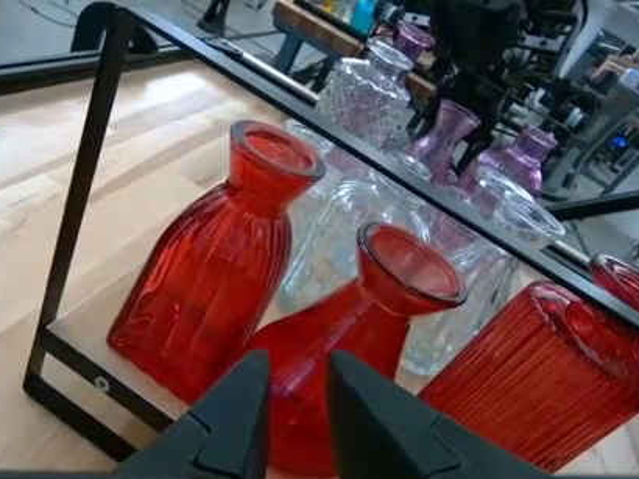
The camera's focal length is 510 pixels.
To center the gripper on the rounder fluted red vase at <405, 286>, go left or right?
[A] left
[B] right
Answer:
[B] right
